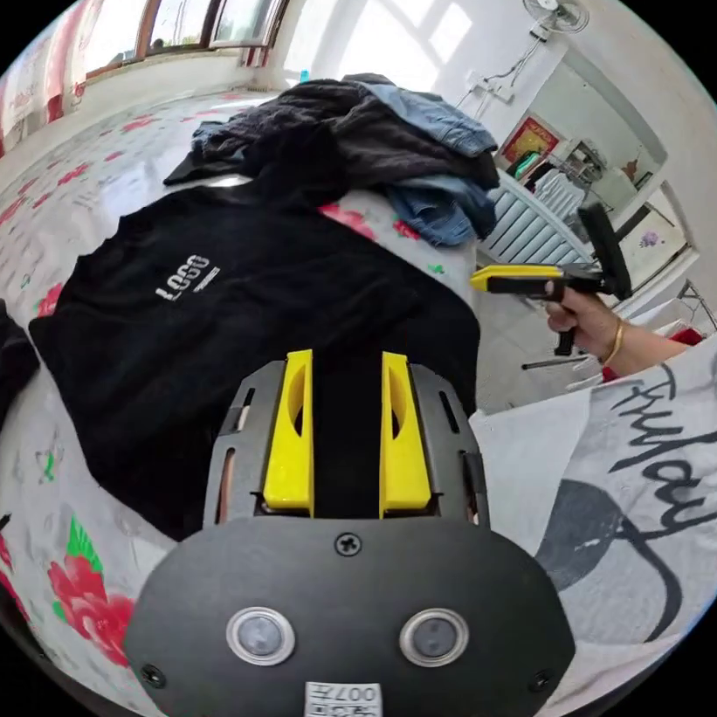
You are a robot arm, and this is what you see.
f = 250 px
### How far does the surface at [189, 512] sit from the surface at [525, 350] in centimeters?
236.4

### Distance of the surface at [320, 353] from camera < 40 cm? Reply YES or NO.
YES

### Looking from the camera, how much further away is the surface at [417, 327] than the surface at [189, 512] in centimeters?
17.7

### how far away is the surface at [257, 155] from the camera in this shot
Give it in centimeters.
46.5

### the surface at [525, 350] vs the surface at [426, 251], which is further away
surface at [525, 350]

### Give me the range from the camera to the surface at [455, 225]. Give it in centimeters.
56.7

